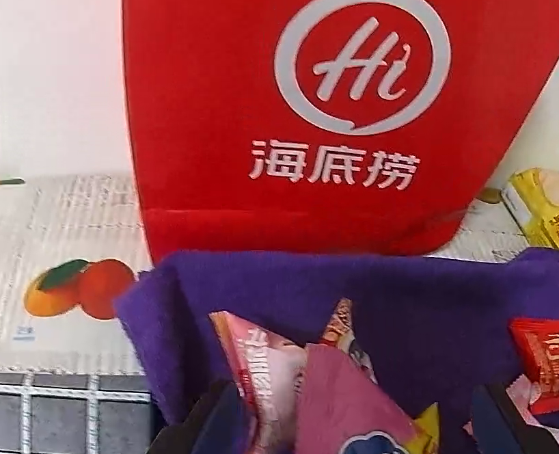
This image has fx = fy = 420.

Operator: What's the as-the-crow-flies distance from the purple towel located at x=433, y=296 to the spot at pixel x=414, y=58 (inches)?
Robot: Around 6.2in, point to point.
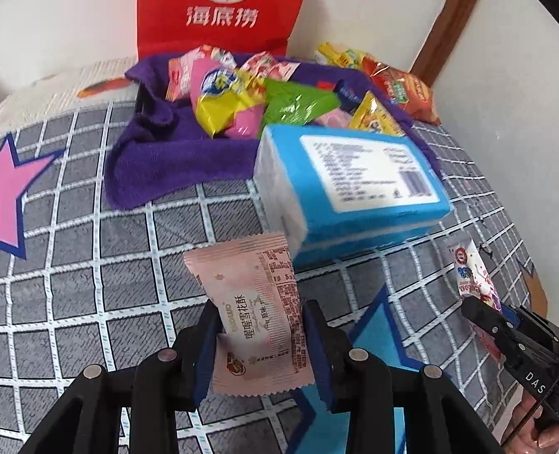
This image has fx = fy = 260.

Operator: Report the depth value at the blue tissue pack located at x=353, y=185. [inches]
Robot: 6.3in from the camera.
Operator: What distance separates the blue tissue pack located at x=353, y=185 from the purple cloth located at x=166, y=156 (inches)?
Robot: It comes to 5.2in.
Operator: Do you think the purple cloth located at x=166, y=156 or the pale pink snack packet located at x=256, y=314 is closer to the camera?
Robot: The pale pink snack packet is closer.
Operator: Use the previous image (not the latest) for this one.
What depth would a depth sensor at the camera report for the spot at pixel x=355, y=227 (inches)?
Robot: About 10.7in.
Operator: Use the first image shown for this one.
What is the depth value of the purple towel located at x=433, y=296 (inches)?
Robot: The depth is 10.4in.
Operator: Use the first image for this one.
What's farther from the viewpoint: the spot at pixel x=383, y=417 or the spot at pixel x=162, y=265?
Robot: Probably the spot at pixel x=162, y=265.
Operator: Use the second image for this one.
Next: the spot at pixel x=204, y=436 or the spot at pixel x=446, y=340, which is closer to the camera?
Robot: The spot at pixel x=204, y=436.
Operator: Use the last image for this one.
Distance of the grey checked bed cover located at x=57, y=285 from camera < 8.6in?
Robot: yes
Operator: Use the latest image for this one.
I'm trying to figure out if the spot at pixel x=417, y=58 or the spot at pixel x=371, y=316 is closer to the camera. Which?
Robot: The spot at pixel x=371, y=316 is closest.
